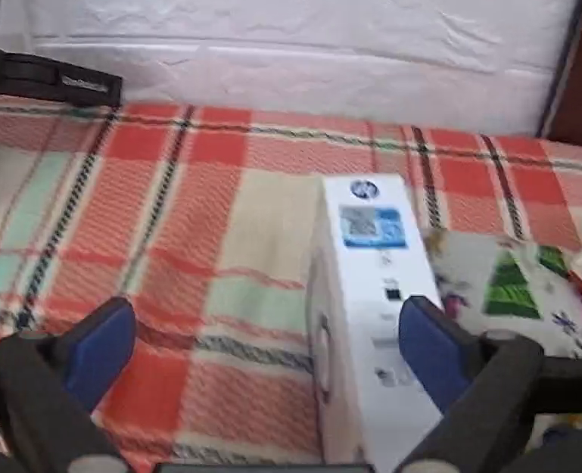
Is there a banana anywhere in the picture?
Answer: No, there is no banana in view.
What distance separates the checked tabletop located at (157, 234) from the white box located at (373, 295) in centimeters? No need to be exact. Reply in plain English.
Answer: I'd say 13cm.
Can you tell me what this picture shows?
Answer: A gripper with blue pads on its fingers is near a narrow white box with an HP logo, which stands on a plaid cloth beside an item printed with green trees, in front of a white wall.
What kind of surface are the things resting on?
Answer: They are on a surface covered with a red, cream, green and black plaid cloth.
